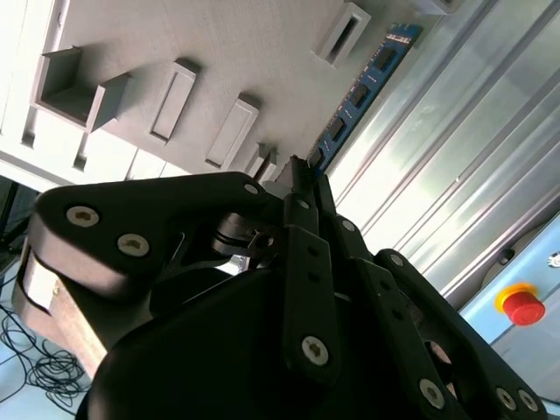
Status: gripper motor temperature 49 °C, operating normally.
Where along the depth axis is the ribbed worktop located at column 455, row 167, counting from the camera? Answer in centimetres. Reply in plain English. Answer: About 28.1 cm.
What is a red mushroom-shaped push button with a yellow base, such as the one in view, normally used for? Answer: Stopping a machine in an emergency
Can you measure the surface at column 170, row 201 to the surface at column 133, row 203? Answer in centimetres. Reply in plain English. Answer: About 1.0 cm, straight-line.
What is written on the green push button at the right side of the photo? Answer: The push button at the right side is red rather than green, and no writing is legible on it.
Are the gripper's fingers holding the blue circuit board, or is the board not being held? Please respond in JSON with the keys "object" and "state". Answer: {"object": "blue circuit board", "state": "held"}
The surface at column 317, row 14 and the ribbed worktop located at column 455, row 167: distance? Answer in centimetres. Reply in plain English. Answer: I'd say 16.2 cm.
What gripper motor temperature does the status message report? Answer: 49 °C
